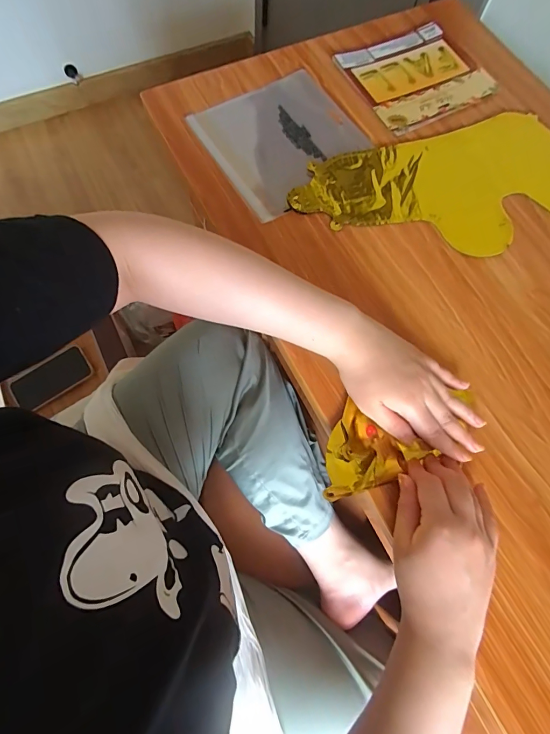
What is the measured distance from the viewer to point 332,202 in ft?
1.572

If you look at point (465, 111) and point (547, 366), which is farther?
point (465, 111)

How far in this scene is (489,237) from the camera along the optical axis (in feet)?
1.547

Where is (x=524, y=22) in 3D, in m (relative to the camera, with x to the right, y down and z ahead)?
(0.473, -0.652, 0.722)

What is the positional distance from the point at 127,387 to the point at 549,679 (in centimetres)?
57.5

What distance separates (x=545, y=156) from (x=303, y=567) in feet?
2.245

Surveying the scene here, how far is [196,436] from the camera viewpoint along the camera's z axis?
574 mm

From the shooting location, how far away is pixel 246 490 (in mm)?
584

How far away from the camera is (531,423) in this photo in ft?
1.325

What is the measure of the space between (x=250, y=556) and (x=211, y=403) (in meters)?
0.258

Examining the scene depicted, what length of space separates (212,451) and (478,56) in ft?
2.355

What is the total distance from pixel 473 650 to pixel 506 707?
3.62 inches

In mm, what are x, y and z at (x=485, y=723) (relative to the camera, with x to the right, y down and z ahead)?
(245, 415, 443)

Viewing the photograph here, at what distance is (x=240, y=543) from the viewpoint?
0.617 metres

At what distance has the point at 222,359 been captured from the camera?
57.2cm

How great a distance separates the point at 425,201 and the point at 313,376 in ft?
0.898

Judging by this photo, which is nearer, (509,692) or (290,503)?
(509,692)

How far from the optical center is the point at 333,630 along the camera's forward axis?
0.549 m

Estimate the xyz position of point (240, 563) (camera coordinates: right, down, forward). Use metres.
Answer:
(-0.054, 0.312, 0.604)

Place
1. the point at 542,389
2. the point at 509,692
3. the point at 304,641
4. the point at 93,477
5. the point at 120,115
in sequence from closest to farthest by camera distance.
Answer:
the point at 93,477 < the point at 509,692 < the point at 542,389 < the point at 304,641 < the point at 120,115

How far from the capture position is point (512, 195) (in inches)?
19.41

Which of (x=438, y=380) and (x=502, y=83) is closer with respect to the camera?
(x=438, y=380)

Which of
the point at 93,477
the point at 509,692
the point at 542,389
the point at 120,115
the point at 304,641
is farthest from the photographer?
the point at 120,115
